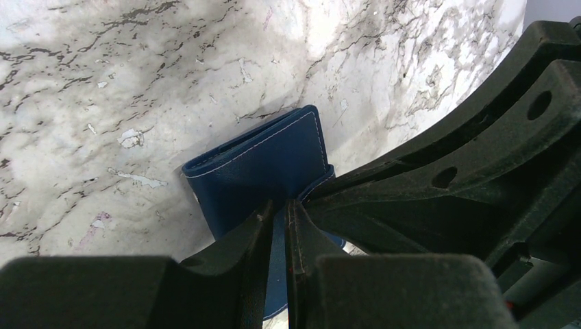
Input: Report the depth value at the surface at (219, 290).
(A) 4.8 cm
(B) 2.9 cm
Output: (A)
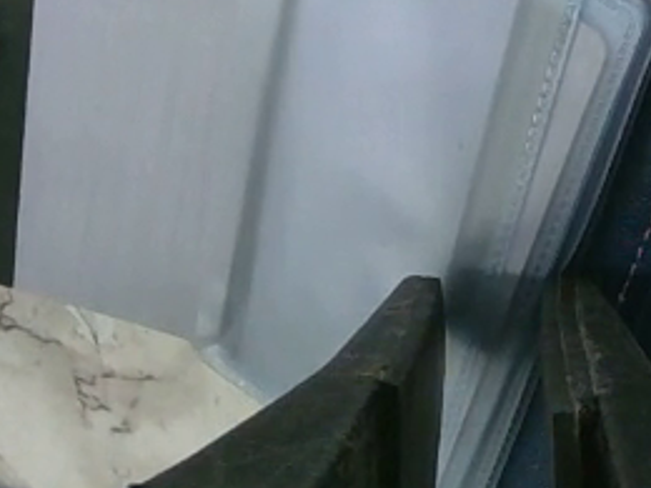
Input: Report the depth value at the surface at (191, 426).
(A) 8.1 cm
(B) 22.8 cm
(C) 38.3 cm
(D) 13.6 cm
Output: (B)
